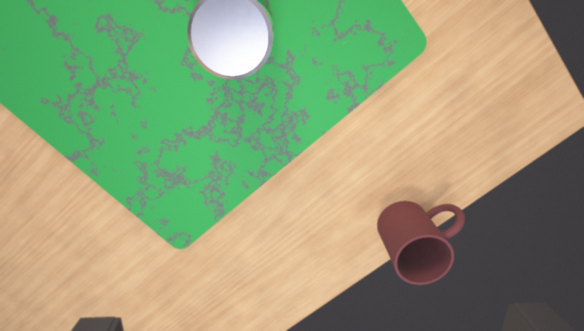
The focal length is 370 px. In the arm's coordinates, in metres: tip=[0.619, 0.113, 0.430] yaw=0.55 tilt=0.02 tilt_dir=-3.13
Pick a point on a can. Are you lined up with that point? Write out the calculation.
Can: pixel (231, 36)
Where the gripper would land: (288, 82)
Error right in the picture ~ -0.051 m
Error up in the picture ~ 0.056 m
Picture right, in the arm's axes = (cos(yaw), sin(yaw)) = (cos(0.55), sin(0.55)) = (0.853, 0.523)
Picture up, in the arm's axes = (-sin(yaw), cos(yaw)) = (-0.523, 0.853)
Move = error right * picture right + error up * picture up = -0.051 * (0.853, 0.523) + 0.056 * (-0.523, 0.853) = (-0.073, 0.021) m
New position = tip + move = (0.619, 0.113) + (-0.073, 0.021) = (0.546, 0.134) m
Distance to move = sqrt((-0.073)**2 + 0.021**2) = 0.076 m
Lined up (within 0.02 m)? 0.076 >= 0.02, so no
